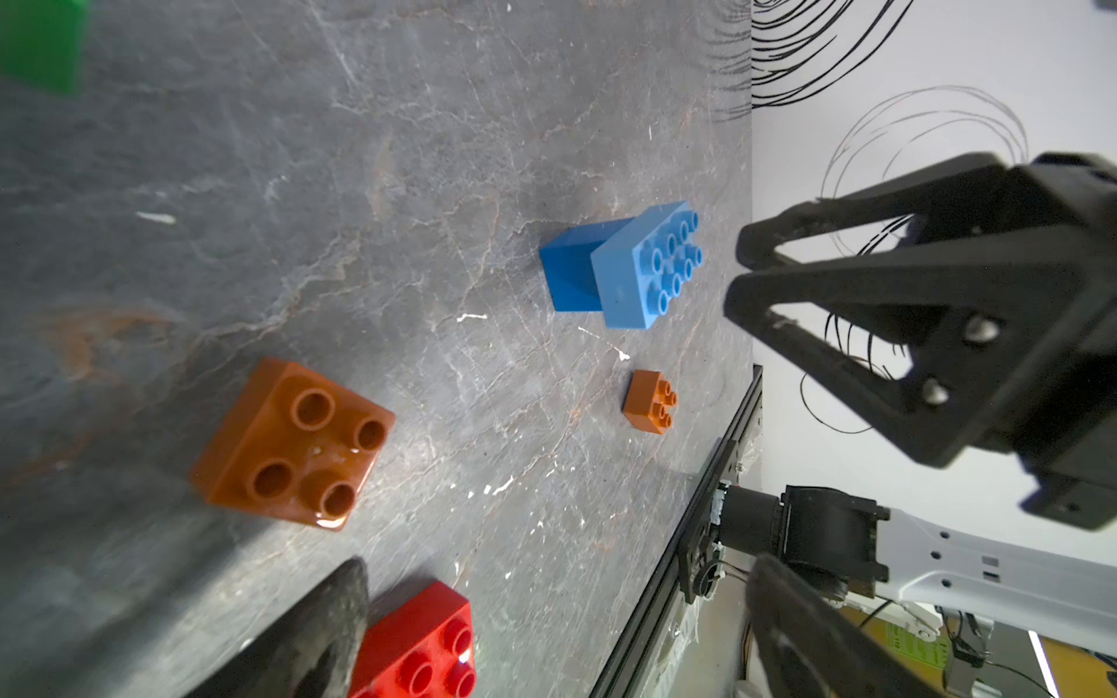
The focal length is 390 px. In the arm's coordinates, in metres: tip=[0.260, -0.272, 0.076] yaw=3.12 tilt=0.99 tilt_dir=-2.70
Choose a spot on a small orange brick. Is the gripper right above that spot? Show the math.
Small orange brick: pixel (292, 452)
Where the gripper would land: (395, 499)
Gap right in the picture: about -0.037 m
Gap up in the picture: about 0.029 m
Picture right, in the arm's axes = (cos(yaw), sin(yaw)) = (cos(3.12), sin(3.12)) = (-1.000, 0.022)
Picture up, in the arm's axes = (-sin(yaw), cos(yaw)) = (-0.022, -1.000)
Move = gap right * picture right + gap up * picture up = -0.037 * (-1.000, 0.022) + 0.029 * (-0.022, -1.000) = (0.036, -0.030) m
Target = tip + move = (0.260, -0.272) + (0.036, -0.030) = (0.296, -0.302) m
Length of the move = sqrt(0.036^2 + (-0.030)^2) = 0.047 m
Lined up (within 0.02 m)? 0.047 >= 0.02, so no
